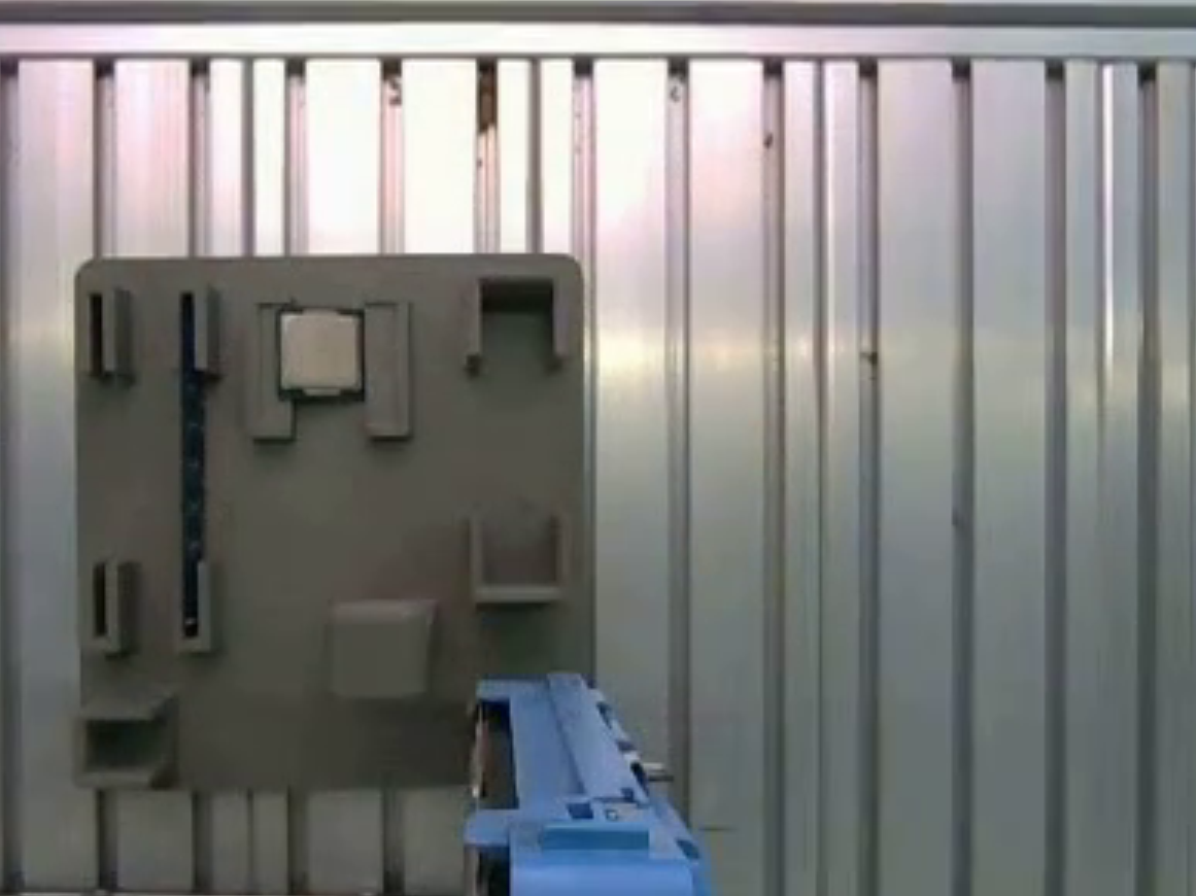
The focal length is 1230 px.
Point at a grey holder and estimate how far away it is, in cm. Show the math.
Location: (332, 486)
Edges: (335, 261), (335, 786)
Apparent size = 786 - 261 = 525 px
Actual size ≈ 21.5 cm
Distance = focal length * actual size / apparent size = 1230 * 21.5 / 525 = 50.4 cm
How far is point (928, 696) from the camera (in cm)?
51.5
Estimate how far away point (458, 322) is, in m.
0.502
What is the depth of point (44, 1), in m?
0.508
